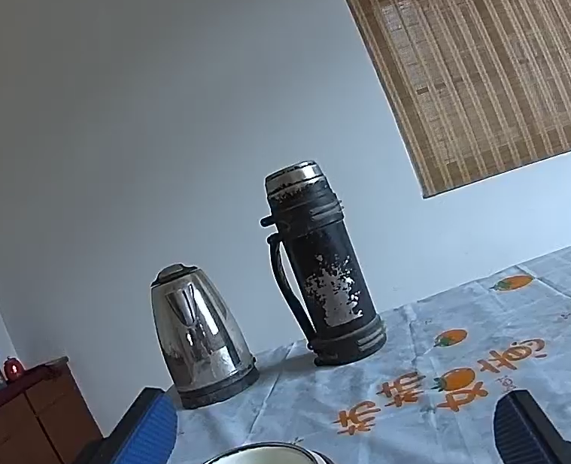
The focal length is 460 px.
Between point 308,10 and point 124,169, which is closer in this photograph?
point 308,10

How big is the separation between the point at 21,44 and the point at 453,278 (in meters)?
2.822

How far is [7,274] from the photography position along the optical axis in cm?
253.9

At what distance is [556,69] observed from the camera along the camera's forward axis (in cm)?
179.7

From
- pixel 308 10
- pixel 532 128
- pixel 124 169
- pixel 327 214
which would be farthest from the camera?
pixel 124 169

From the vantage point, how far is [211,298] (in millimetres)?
837

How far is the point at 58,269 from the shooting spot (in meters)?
2.428

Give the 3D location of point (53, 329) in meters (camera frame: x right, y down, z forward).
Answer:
(-1.408, 0.550, 2.486)

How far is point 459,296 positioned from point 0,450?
84.64 inches

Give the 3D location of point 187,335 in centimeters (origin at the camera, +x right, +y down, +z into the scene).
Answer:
(-17.6, 18.0, 79.7)

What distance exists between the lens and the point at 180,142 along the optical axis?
2.193 metres

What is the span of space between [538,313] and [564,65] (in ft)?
5.752

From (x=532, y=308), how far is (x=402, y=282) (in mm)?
1397

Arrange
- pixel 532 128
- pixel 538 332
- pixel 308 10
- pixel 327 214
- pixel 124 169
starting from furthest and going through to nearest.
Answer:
pixel 124 169 → pixel 308 10 → pixel 532 128 → pixel 327 214 → pixel 538 332

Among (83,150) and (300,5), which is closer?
(300,5)

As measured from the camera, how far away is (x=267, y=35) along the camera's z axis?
2.060 metres

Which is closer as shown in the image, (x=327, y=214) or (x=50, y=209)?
(x=327, y=214)

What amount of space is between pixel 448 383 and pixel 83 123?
235.3cm

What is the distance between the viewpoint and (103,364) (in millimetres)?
2423

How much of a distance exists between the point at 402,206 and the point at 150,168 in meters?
1.233

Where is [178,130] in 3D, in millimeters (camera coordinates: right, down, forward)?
(-526, -498, 2191)

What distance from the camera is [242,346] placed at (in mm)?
842

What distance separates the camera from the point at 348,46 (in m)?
1.986
